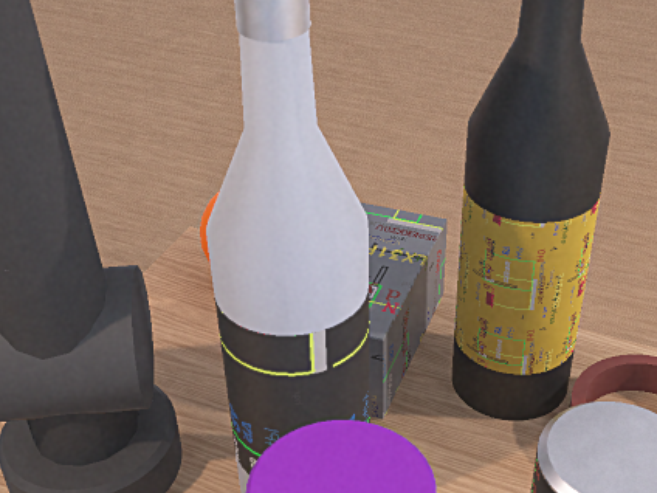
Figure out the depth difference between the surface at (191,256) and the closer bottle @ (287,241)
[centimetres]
33.2
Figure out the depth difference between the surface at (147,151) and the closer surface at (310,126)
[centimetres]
221.6
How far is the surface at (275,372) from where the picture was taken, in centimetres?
46.9
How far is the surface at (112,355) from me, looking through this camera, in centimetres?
49.5
